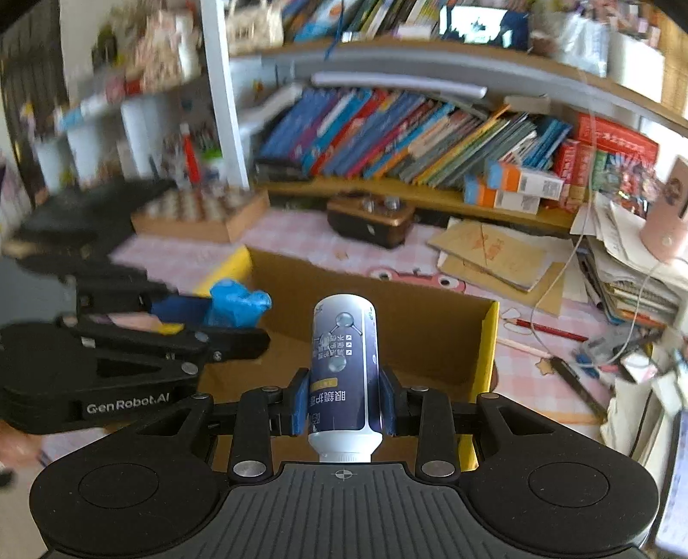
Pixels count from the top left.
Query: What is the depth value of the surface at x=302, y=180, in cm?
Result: roughly 64.4 centimeters
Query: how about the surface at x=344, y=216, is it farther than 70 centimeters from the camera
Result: nope
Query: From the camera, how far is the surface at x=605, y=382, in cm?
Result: roughly 27.0 centimeters
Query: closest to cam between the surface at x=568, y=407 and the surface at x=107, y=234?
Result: the surface at x=568, y=407
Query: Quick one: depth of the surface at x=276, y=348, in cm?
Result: roughly 35.4 centimeters
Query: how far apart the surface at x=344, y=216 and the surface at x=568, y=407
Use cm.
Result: roughly 42.0 centimeters
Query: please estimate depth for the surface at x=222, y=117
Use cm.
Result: roughly 55.1 centimeters
